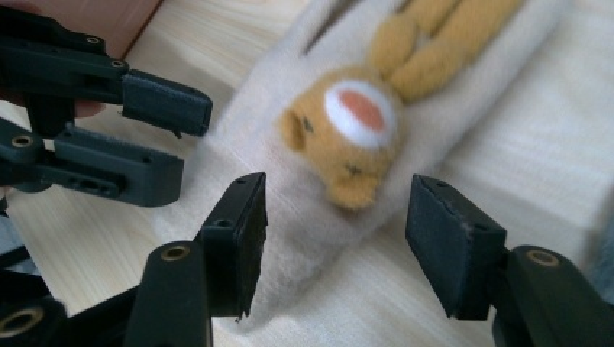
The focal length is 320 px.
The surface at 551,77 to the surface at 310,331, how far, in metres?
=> They're about 0.145 metres apart.
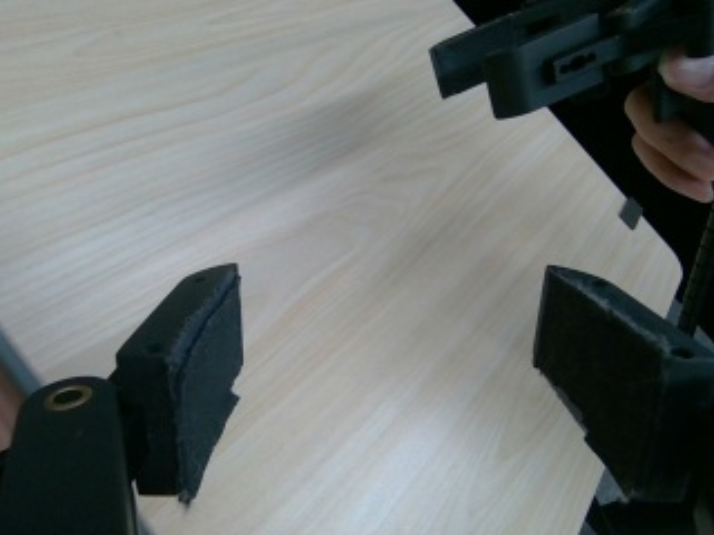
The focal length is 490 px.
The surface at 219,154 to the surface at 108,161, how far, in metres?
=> They're about 0.064 metres apart.
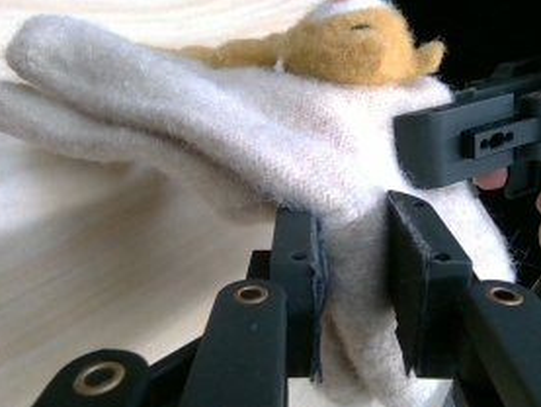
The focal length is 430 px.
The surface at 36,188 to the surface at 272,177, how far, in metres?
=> They're about 0.148 metres apart.
